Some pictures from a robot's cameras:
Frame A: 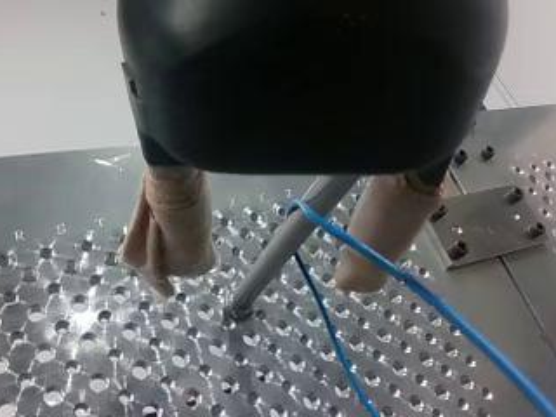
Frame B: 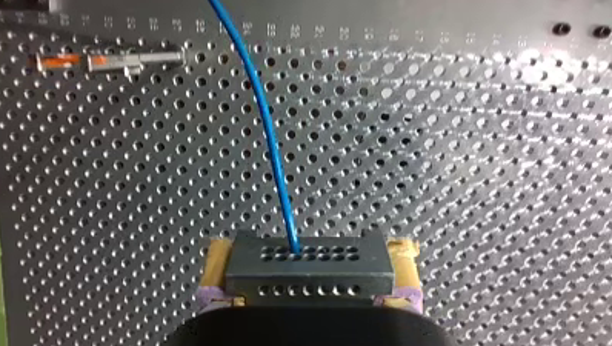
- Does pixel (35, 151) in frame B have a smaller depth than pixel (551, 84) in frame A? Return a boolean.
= True
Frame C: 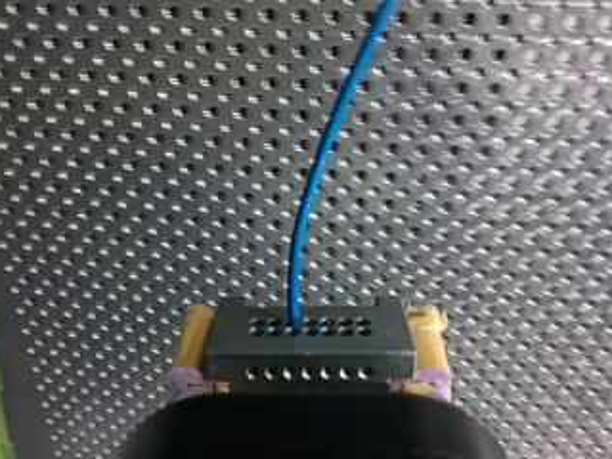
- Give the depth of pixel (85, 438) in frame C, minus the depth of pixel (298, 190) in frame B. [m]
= 0.105
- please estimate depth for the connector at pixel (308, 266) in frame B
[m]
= 0.110
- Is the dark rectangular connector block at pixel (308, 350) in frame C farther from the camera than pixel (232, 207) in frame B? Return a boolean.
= False
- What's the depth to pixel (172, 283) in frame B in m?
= 0.459
